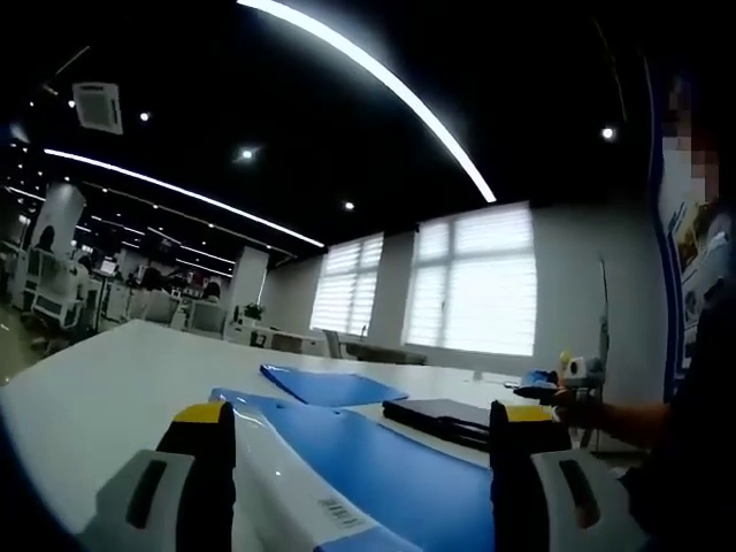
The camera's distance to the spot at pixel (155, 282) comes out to 1.85 metres.
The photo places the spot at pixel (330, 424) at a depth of 0.25 metres.
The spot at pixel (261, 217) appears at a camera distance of 3.81 metres.
